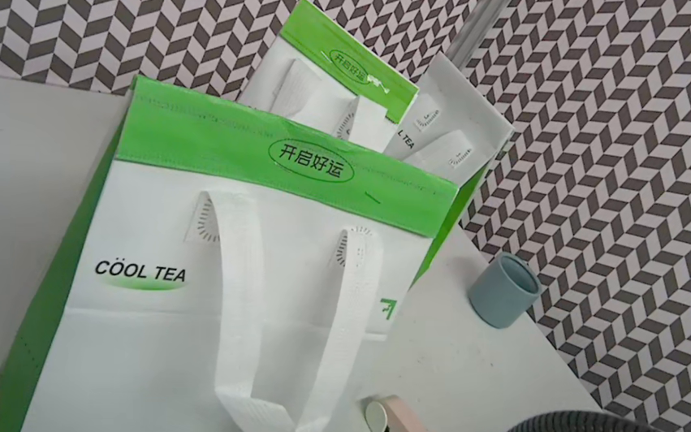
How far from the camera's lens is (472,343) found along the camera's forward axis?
70.7 centimetres

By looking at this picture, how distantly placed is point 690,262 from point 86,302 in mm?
754

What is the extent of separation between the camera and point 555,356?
0.793 meters

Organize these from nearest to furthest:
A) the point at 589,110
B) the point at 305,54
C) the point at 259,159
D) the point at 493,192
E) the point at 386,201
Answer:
the point at 259,159
the point at 386,201
the point at 305,54
the point at 589,110
the point at 493,192

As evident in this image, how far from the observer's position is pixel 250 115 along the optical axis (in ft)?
0.831

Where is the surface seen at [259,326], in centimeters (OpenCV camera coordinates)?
(-4.3, 5.2, 28.2)

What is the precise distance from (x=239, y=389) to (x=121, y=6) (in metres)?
0.491

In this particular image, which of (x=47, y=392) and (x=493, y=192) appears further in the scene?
(x=493, y=192)

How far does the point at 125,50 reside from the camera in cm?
65.1

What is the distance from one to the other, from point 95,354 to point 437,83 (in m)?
0.399

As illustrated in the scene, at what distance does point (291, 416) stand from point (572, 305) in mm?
653

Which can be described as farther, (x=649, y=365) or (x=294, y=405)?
(x=649, y=365)

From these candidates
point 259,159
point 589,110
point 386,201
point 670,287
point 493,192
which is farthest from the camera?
point 493,192

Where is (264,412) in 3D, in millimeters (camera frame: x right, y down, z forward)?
(-42, 96, 295)

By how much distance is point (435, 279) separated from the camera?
0.760 meters

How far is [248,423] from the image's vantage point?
11.63 inches

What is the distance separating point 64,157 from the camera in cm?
55.0

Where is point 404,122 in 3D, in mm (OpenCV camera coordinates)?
(63, -91, 555)

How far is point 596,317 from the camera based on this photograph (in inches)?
32.69

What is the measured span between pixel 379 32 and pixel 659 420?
0.653 meters

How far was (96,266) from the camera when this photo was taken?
25.0cm

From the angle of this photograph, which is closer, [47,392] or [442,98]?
[47,392]

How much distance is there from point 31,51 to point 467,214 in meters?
0.703
